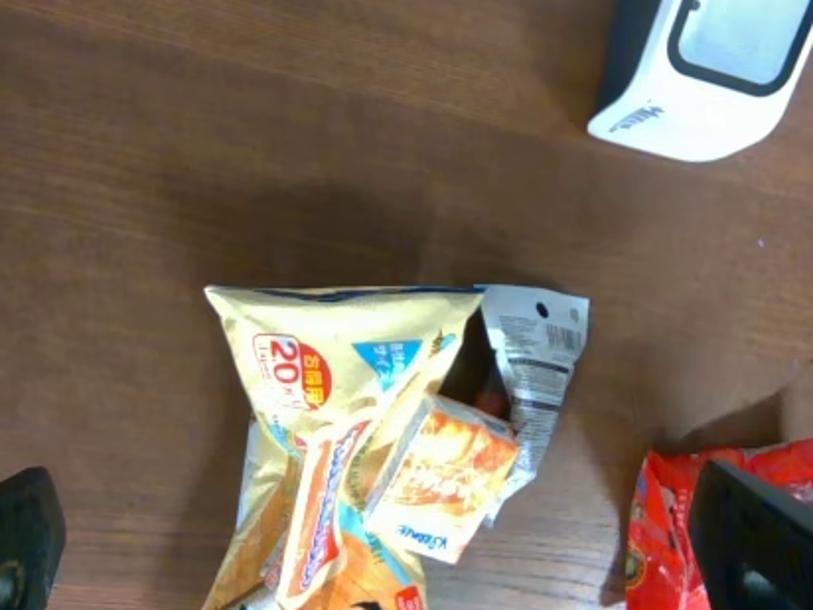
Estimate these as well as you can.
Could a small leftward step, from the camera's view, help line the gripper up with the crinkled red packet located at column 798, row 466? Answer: no
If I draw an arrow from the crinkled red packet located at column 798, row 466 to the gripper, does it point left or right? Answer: left
